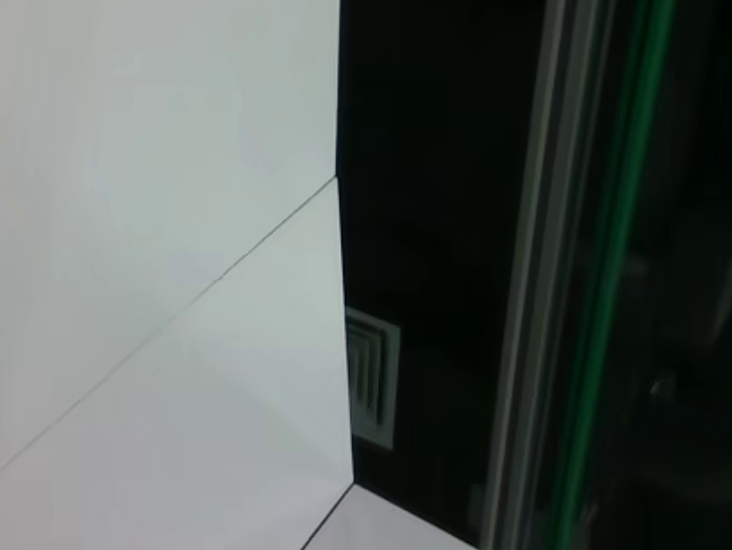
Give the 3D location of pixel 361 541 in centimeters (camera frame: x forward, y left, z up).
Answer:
(114.3, 0.5, -27.9)

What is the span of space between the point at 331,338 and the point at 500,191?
70.31 inches

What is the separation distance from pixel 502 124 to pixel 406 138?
0.29 metres

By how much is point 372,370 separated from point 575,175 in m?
0.99

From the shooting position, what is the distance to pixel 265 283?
90.0 centimetres

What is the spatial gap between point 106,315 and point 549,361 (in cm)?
235.5

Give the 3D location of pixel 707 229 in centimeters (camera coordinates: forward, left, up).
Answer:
(265.1, -81.8, 11.0)

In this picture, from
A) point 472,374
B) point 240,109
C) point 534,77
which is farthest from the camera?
point 472,374

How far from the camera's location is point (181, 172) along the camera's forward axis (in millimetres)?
747

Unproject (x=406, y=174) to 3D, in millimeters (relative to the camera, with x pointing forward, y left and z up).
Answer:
(2905, -107, 270)

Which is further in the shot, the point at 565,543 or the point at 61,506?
the point at 565,543

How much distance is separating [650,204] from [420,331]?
2.621 ft

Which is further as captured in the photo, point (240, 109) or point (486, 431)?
point (486, 431)

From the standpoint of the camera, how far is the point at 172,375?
2.672 feet

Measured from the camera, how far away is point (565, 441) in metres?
3.04

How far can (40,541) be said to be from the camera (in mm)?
729

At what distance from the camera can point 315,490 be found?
3.667 ft

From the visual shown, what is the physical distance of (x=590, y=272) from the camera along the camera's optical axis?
9.137 feet

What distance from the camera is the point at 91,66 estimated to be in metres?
0.64

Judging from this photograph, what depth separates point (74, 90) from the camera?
0.63 m

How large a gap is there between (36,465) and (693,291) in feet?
7.52

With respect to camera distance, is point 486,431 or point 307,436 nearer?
point 307,436

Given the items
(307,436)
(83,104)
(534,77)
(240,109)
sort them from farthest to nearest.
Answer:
(534,77) > (307,436) > (240,109) > (83,104)
